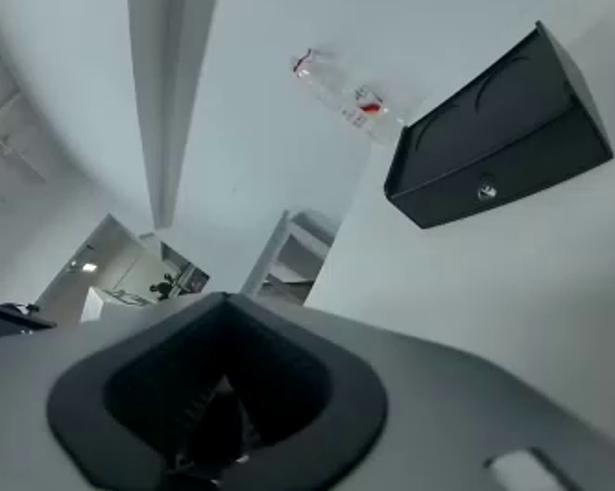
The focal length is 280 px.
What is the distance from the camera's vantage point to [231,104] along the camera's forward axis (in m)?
0.802

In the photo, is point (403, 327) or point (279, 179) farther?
point (279, 179)

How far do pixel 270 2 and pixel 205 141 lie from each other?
2.253 feet

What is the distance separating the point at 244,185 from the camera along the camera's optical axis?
4.039ft

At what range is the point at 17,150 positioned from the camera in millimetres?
1429

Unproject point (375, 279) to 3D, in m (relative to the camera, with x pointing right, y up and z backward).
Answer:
(0.100, -0.051, -0.435)

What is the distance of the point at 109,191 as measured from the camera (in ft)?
7.016

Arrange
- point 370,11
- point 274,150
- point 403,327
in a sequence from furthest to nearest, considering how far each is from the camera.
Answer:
point 274,150 > point 370,11 > point 403,327

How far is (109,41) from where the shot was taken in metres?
0.502

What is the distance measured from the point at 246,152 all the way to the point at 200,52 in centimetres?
42.8

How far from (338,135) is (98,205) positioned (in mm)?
2706

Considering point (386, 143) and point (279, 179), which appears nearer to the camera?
point (386, 143)

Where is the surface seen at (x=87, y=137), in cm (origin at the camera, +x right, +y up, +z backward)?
(-130.6, 59.3, -123.8)

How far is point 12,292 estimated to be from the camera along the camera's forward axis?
1875 millimetres

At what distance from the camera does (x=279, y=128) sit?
2.718 feet

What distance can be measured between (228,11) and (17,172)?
8.897ft

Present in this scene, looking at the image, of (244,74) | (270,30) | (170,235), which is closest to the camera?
(270,30)

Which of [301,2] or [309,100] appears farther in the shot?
[309,100]

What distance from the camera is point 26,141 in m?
1.465

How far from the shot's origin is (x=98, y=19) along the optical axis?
437mm

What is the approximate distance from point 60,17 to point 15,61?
1.002 m

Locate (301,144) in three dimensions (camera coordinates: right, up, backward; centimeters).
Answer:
(-0.9, 31.7, -86.3)

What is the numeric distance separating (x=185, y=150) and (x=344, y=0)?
0.999 m
